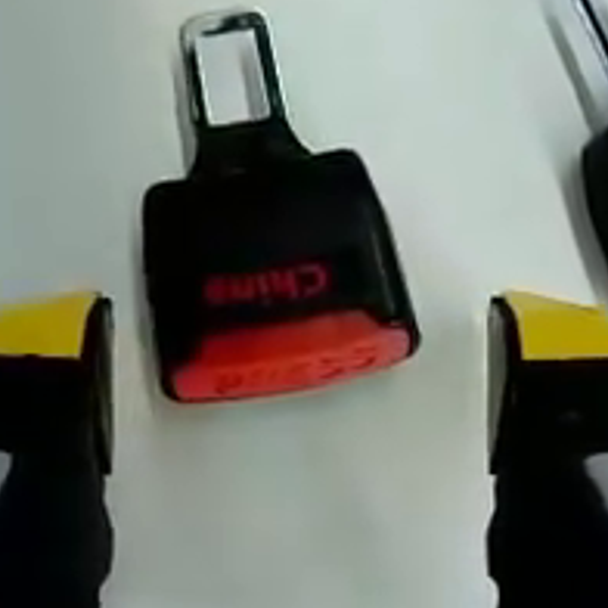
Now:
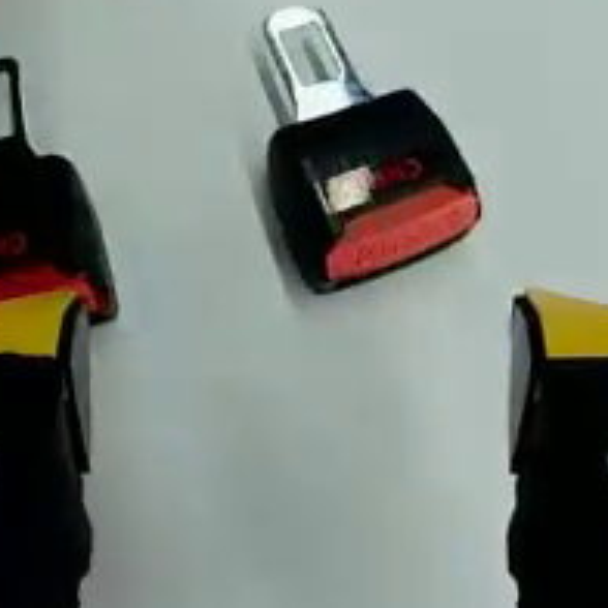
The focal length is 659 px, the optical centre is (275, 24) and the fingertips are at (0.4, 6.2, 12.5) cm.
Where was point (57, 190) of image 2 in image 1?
[354, 199]
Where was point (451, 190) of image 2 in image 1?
out of view
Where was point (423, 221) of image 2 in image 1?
out of view
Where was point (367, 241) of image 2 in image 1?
out of view
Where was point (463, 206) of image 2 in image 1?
out of view
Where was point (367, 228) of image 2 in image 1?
out of view
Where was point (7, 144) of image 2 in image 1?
[260, 130]
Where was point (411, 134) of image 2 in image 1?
out of view
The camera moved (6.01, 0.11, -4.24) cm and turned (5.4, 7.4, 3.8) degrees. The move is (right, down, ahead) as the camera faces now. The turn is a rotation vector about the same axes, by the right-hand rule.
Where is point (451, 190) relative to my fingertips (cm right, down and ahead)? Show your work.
Match in image 1: out of view, so can't triangulate
Estimated depth: about 16.5 cm
Right of the camera: about 4.6 cm
Down from the camera: about 4.4 cm
From the fingertips = (right, down, depth) - fingertips = (4.6, 4.4, 16.5) - (0.4, 6.2, 12.5) = (4.2, -1.8, 4.0) cm
Is that point where the fingertips would close? no
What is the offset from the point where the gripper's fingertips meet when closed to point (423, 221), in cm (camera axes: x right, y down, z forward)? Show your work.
Match in image 1: out of view, so can't triangulate
Estimated depth: about 16.1 cm
Right of the camera: about 3.8 cm
Down from the camera: about 5.1 cm
From the fingertips = (right, down, depth) - fingertips = (3.8, 5.1, 16.1) - (0.4, 6.2, 12.5) = (3.4, -1.1, 3.6) cm
Is that point where the fingertips would close? no
